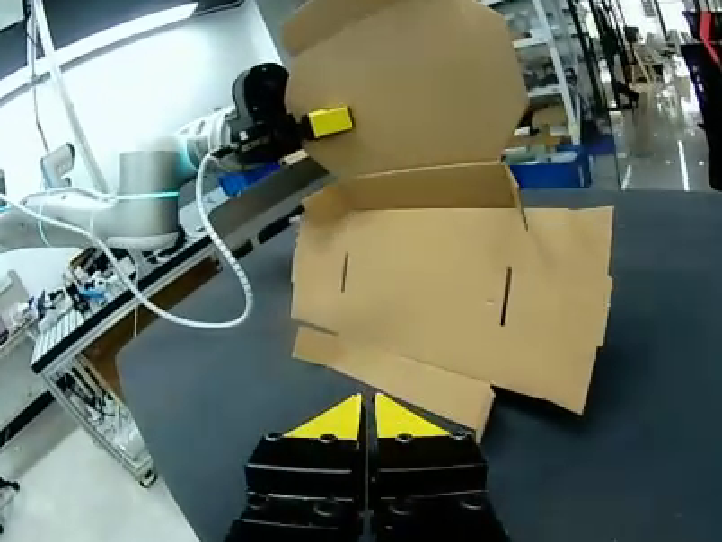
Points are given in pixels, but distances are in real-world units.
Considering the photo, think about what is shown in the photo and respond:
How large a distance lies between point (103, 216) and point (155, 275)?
3.273 ft

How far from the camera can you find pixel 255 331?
543 millimetres

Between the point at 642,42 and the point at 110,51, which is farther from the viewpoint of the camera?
the point at 642,42

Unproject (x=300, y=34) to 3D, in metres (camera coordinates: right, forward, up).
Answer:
(-0.059, 0.311, 0.227)

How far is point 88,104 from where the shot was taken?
2.432m

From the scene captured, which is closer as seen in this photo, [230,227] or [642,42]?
[230,227]

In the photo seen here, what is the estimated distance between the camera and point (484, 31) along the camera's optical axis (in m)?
0.201

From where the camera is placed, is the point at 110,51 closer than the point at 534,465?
No

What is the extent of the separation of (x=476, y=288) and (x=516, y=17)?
108.58 inches

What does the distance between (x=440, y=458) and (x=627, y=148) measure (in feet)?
11.489

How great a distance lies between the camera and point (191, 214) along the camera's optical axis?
245.3 centimetres

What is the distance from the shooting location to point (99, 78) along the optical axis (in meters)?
2.442

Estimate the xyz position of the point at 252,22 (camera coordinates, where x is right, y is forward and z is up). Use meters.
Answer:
(-1.161, 3.244, 2.606)

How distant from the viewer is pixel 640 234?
0.383 m

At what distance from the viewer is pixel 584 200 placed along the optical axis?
51.7 centimetres

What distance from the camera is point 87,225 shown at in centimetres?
43.3

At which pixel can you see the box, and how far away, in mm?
(446, 284), 309 mm

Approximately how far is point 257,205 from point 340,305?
1.761 m
